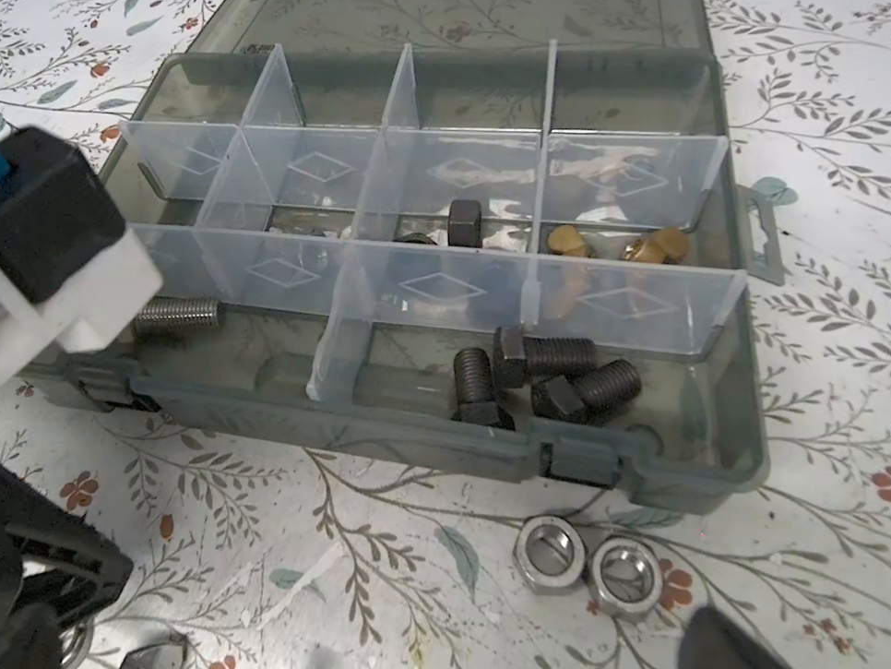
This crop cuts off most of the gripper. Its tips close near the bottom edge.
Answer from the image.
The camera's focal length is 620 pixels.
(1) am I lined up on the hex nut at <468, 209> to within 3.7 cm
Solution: no
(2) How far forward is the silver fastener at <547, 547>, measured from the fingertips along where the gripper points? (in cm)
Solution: Roughly 10.4 cm ahead of the tips.
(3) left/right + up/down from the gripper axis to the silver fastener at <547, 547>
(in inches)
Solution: Move 2.7 in to the right and 3.9 in down.
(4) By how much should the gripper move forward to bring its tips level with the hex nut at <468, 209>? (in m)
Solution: Approximately 0.219 m.
